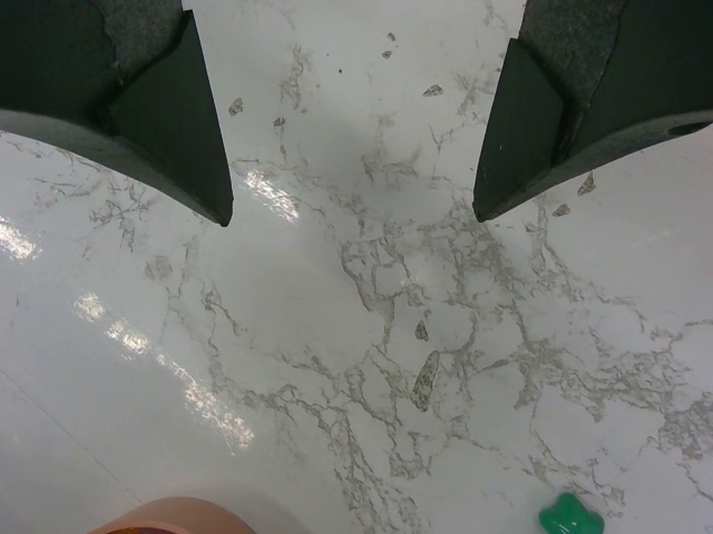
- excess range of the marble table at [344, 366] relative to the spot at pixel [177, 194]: 8 cm.
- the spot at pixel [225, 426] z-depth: 19 cm.
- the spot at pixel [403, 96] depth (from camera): 23 cm.
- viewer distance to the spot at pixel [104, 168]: 22 cm.
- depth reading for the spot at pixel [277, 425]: 19 cm.
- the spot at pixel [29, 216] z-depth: 22 cm.
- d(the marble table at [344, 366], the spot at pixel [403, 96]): 14 cm.
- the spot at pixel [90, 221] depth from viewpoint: 21 cm.
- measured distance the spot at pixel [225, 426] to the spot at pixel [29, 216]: 14 cm.
